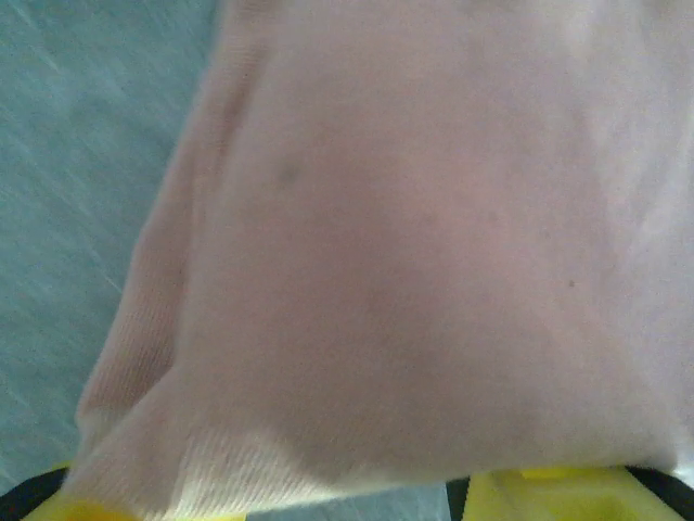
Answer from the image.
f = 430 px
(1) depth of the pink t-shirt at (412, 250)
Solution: roughly 9.4 centimetres
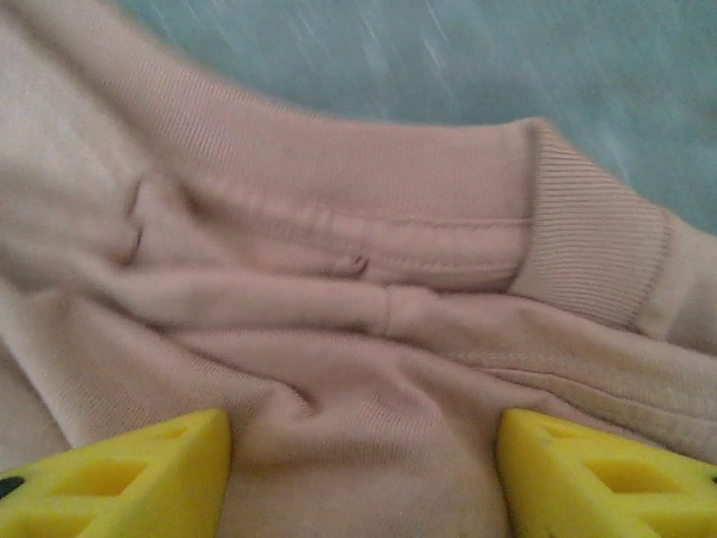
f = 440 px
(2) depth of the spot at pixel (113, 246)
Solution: roughly 9.5 centimetres
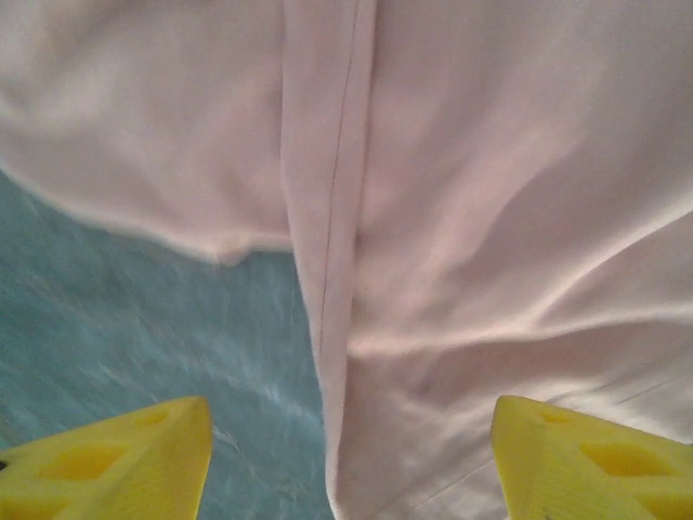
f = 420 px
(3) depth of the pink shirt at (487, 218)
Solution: roughly 17.0 centimetres
